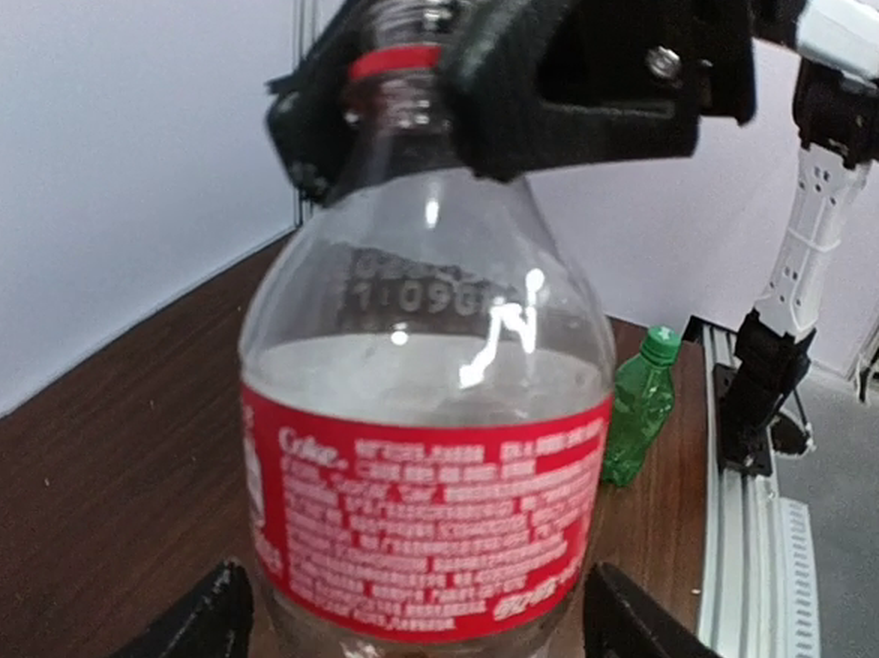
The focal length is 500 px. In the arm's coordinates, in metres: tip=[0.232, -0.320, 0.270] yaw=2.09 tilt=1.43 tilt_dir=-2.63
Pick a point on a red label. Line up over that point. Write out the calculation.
Red label: at (401, 532)
Going straight down, the gripper lands at: (417, 592)
Gap right in the picture ≈ -0.005 m
Gap up in the picture ≈ -0.015 m, after correcting for the viewing angle (in raw pixels, the point is above the landing spot)
Picture right, in the arm's axes = (cos(yaw), sin(yaw)) = (cos(2.09), sin(2.09)) = (-0.496, 0.868)
Picture up, in the arm's axes = (-sin(yaw), cos(yaw)) = (-0.868, -0.496)
Move = gap right × picture right + gap up × picture up = -0.005 × (-0.496, 0.868) + (-0.015) × (-0.868, -0.496) = (0.015, 0.003) m
Goal = tip + move = (0.232, -0.320) + (0.015, 0.003) = (0.247, -0.317) m
Length of the move = √(0.015² + 0.003²) = 0.015 m
Lined up to begin with (within 0.02 m)? 0.015 < 0.02, so yes
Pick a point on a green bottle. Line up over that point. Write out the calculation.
Green bottle: at (644, 379)
Going straight down, the gripper lands at: (417, 592)
Gap right in the picture ≈ 0.191 m
Gap up in the picture ≈ 0.248 m
Picture right, in the arm's axes = (cos(yaw), sin(yaw)) = (cos(2.09), sin(2.09)) = (-0.496, 0.868)
Picture up, in the arm's axes = (-sin(yaw), cos(yaw)) = (-0.868, -0.496)
Move = gap right × picture right + gap up × picture up = 0.191 × (-0.496, 0.868) + 0.248 × (-0.868, -0.496) = (-0.310, 0.043) m
Goal = tip + move = (0.232, -0.320) + (-0.310, 0.043) = (-0.078, -0.277) m
Length of the move = √((-0.310)² + 0.043²) = 0.313 m
Lined up to begin with (within 0.02 m)? 0.313 ≥ 0.02, so no
